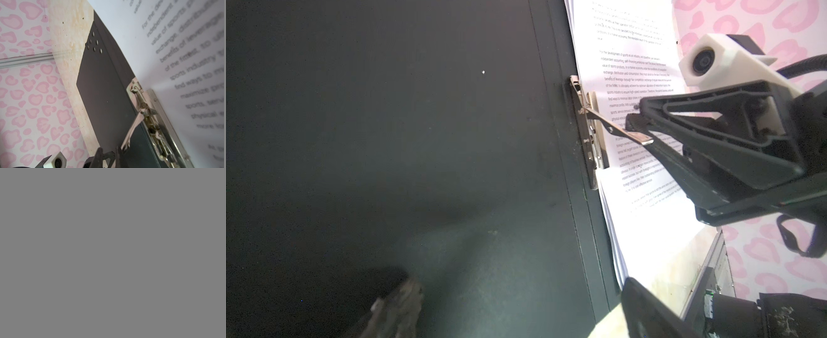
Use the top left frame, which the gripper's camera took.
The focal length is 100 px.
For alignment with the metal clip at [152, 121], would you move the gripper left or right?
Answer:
Right.
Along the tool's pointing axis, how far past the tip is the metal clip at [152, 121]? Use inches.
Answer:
Roughly 0.7 in.
